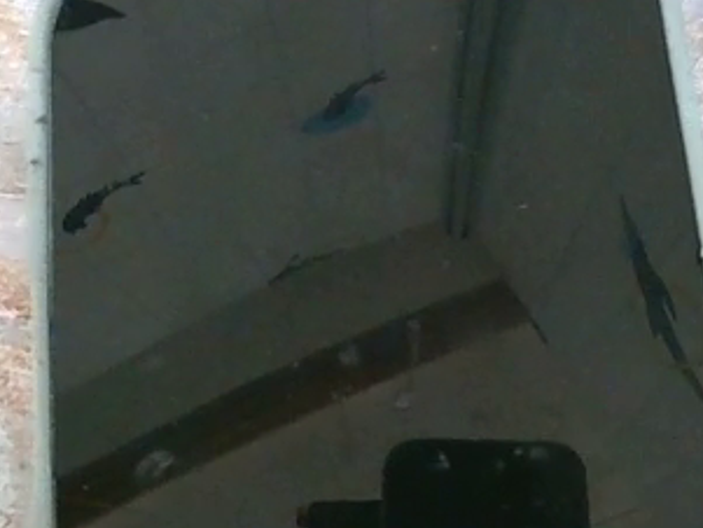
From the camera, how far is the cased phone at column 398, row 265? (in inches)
3.8 inches
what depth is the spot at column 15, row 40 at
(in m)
0.122 metres
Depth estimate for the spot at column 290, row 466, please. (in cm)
9.1 centimetres
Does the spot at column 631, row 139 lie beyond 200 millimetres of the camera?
No
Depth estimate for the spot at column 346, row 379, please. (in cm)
9.3 centimetres
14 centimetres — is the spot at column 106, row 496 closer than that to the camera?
Yes
